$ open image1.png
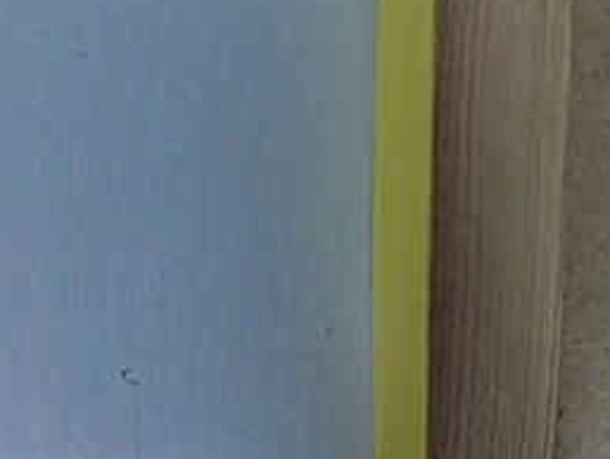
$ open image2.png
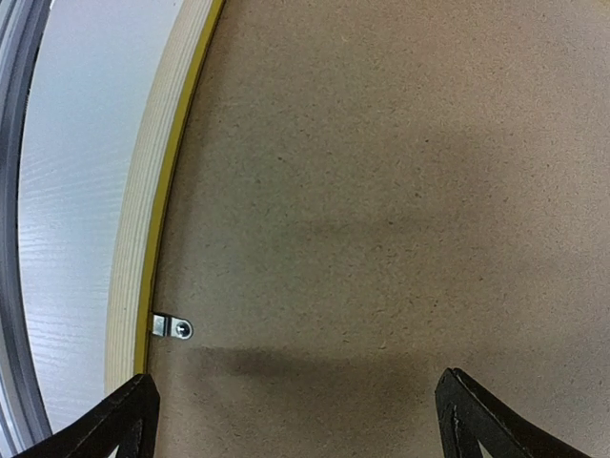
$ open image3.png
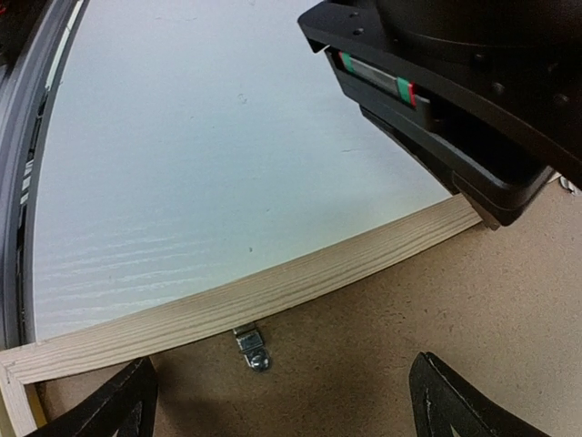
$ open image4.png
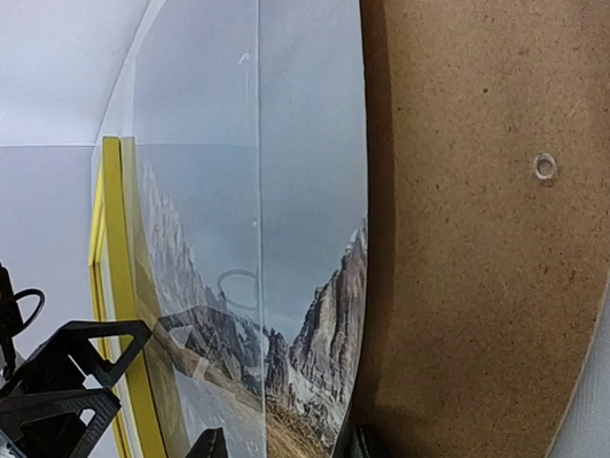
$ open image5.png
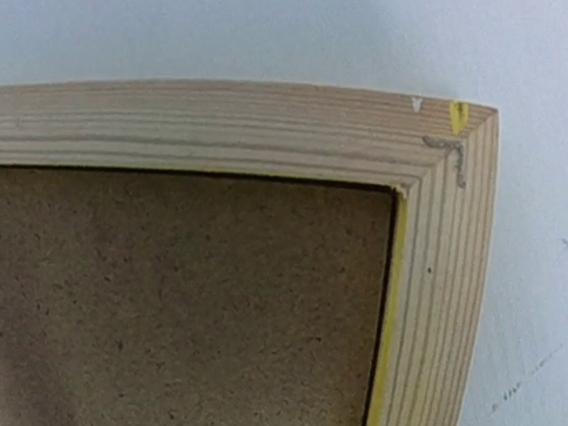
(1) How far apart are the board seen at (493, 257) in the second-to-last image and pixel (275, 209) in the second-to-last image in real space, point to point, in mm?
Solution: approximately 76 mm
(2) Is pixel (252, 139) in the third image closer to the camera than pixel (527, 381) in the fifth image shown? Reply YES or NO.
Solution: NO
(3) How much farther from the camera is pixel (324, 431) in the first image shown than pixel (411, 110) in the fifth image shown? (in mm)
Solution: 20 mm
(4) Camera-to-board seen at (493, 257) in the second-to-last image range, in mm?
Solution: approximately 68 mm
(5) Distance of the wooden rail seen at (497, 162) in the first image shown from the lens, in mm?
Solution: approximately 87 mm
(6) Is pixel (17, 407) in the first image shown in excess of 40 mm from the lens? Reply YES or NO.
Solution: YES
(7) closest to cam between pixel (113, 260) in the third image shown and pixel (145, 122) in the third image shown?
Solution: pixel (113, 260) in the third image shown
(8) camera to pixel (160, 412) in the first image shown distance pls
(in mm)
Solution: approximately 94 mm
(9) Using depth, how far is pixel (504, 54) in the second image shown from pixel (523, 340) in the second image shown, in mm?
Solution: approximately 122 mm
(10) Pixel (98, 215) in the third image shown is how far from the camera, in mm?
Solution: approximately 122 mm
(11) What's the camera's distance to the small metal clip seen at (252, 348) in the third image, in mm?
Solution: approximately 110 mm
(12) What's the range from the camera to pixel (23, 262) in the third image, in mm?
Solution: approximately 111 mm
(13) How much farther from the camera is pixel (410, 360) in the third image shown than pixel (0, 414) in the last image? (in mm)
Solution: 26 mm
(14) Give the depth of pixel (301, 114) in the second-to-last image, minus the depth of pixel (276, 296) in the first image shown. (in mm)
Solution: 22 mm
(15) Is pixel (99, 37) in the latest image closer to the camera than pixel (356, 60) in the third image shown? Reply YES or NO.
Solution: NO
